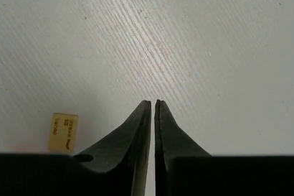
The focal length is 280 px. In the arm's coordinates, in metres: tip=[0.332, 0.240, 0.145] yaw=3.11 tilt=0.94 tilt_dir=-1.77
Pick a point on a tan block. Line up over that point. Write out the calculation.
Tan block: at (64, 131)
Spot straight below the gripper: (128, 97)
Gap right in the picture ≈ -0.057 m
Gap up in the picture ≈ -0.030 m
Picture right, in the arm's axes = (cos(yaw), sin(yaw)) = (cos(3.11), sin(3.11)) = (-1.000, 0.032)
Picture up, in the arm's axes = (-sin(yaw), cos(yaw)) = (-0.032, -1.000)
Move = gap right × picture right + gap up × picture up = -0.057 × (-1.000, 0.032) + (-0.030) × (-0.032, -1.000) = (0.058, 0.028) m
Target = tip + move = (0.332, 0.240) + (0.058, 0.028) = (0.390, 0.268) m
Distance to move = √(0.058² + 0.028²) = 0.064 m
Lined up before moving (within 0.02 m)? 0.064 ≥ 0.02, so no
